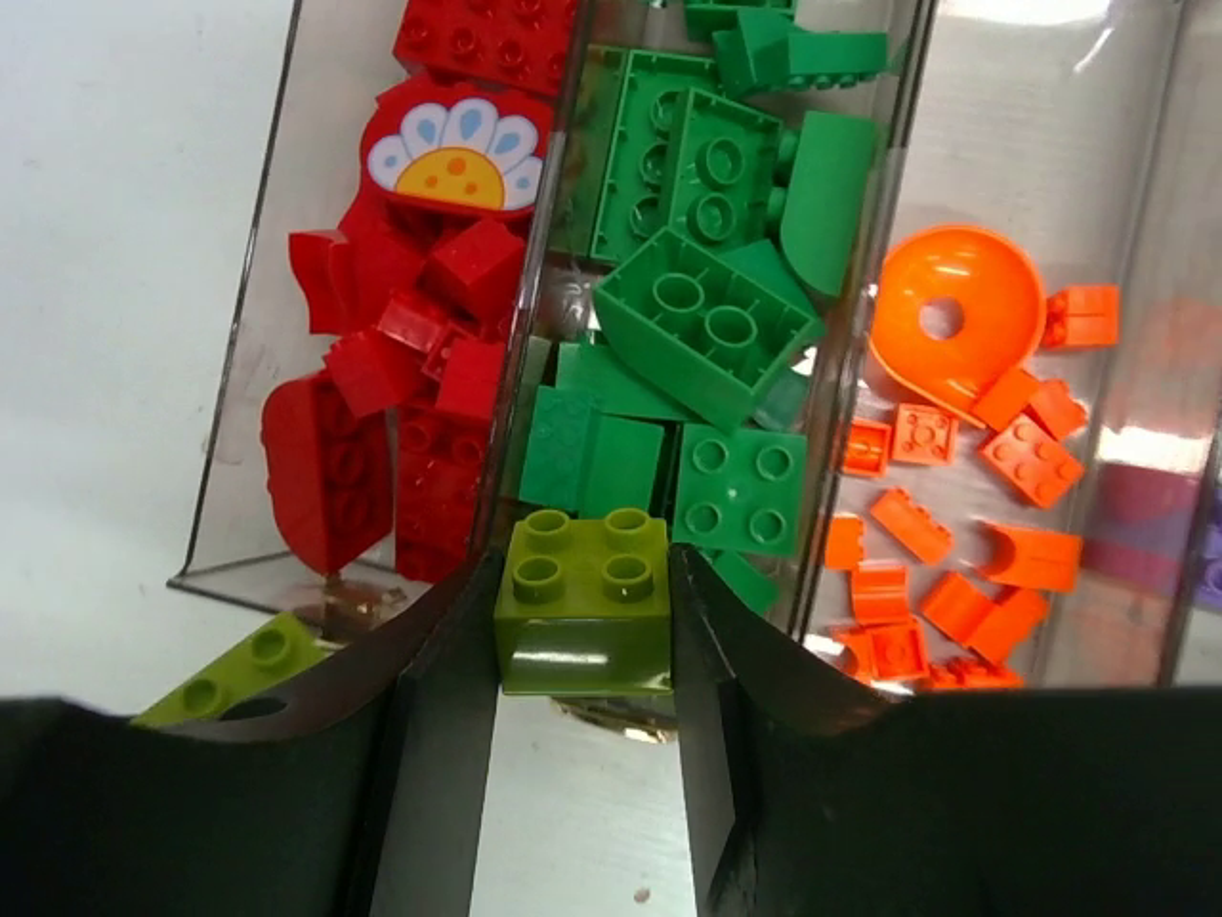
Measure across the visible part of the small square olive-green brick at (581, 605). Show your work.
Real span ≈ 3.4 cm
Opposite edges: (580, 521), (584, 699)
Apparent span = √((584 - 580)² + (699 - 521)²) = 178 px
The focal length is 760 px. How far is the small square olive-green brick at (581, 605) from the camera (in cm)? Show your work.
Depth = focal length · real span / apparent span = 760 · 3.4 / 178 = 14.5 cm
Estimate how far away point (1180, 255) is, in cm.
21.7
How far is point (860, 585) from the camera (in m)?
0.224
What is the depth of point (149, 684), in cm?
27.1
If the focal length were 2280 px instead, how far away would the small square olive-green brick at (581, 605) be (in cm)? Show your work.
Depth = focal length · real span / apparent span = 2280 · 3.4 / 178 = 43.6 cm
